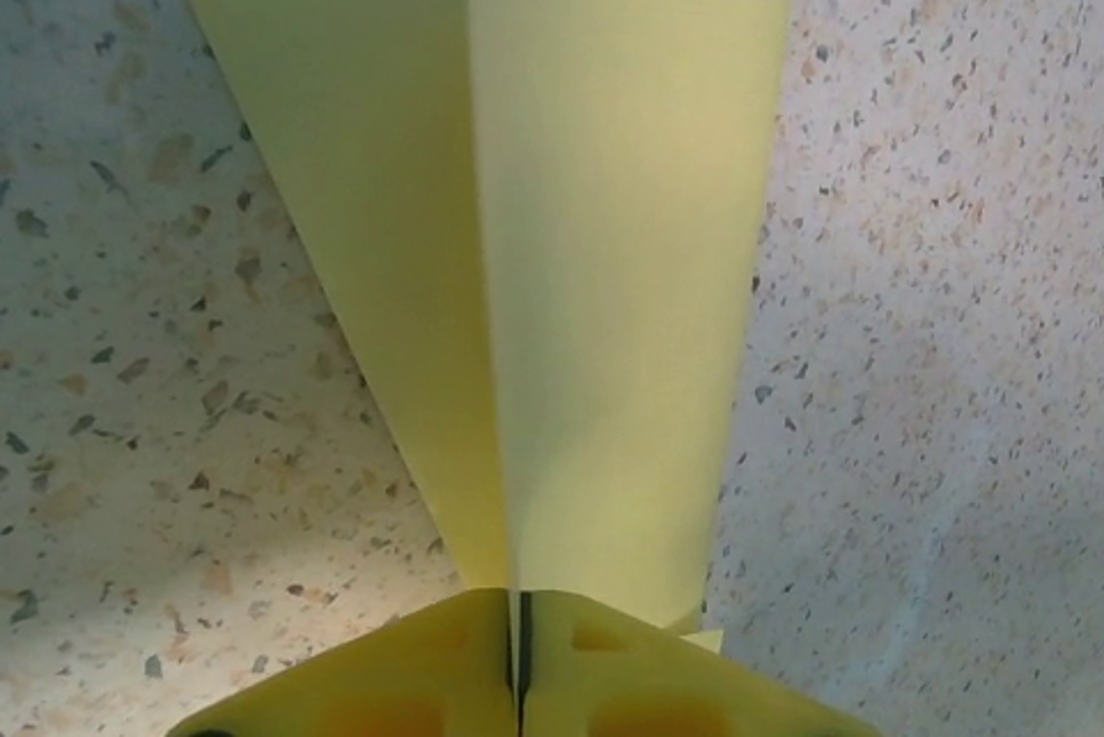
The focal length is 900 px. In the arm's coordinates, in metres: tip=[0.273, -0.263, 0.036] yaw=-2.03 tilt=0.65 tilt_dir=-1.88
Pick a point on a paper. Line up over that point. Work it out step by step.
Paper: pixel (517, 161)
Where the gripper would land: (397, 516)
Gap right in the picture ≈ 0.016 m
Gap up in the picture ≈ 0.044 m
Picture right, in the arm's axes = (cos(yaw), sin(yaw)) = (cos(-2.03), sin(-2.03)) = (-0.443, -0.896)
Picture up, in the arm's axes = (-sin(yaw), cos(yaw)) = (0.896, -0.443)
Move = gap right × picture right + gap up × picture up = 0.016 × (-0.443, -0.896) + 0.044 × (0.896, -0.443) = (0.032, -0.034) m
Target = tip + move = (0.273, -0.263) + (0.032, -0.034) = (0.305, -0.297) m
Length of the move = √(0.032² + (-0.034)²) = 0.047 m
Lined up before moving (within 0.02 m)? 0.047 ≥ 0.02, so no
